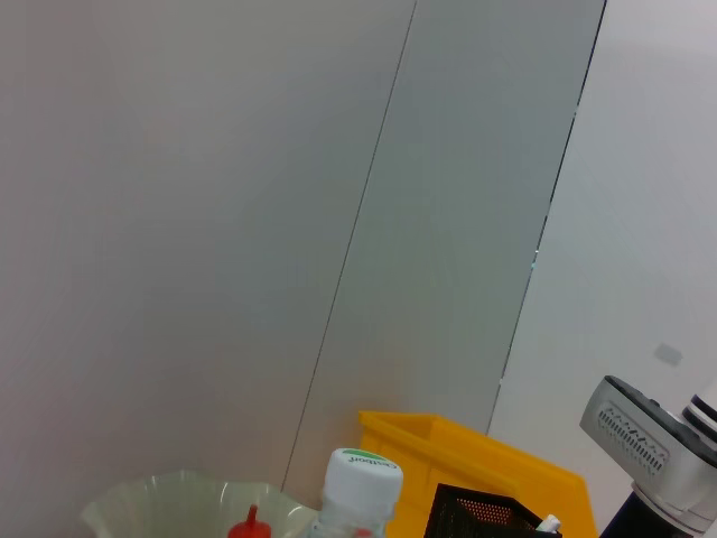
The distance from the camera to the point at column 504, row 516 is 55.2 centimetres.
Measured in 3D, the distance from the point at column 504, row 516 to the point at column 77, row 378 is 34.4 centimetres.
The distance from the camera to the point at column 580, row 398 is 93.8 centimetres.
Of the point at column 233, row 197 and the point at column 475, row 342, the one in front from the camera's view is the point at column 233, row 197.
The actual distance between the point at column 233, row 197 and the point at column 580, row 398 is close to 61.1 centimetres.
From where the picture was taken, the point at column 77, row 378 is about 47.9 centimetres away.
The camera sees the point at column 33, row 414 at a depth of 46.0 centimetres.
